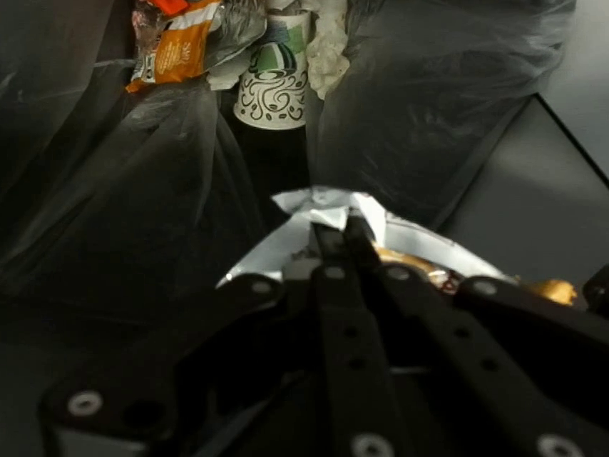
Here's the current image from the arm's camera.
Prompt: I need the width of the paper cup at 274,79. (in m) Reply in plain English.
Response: Measured across, the paper cup at 274,79 comes to 0.058 metres.

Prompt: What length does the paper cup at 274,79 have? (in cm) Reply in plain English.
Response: The length of the paper cup at 274,79 is about 10.9 centimetres.

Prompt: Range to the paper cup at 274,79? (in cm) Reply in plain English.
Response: The paper cup at 274,79 appears at a camera distance of 51.7 centimetres.

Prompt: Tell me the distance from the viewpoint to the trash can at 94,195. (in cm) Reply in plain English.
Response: The estimated depth of the trash can at 94,195 from the camera is 48.5 centimetres.

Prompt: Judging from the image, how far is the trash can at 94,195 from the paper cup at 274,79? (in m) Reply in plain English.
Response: The distance of the trash can at 94,195 from the paper cup at 274,79 is about 0.207 metres.

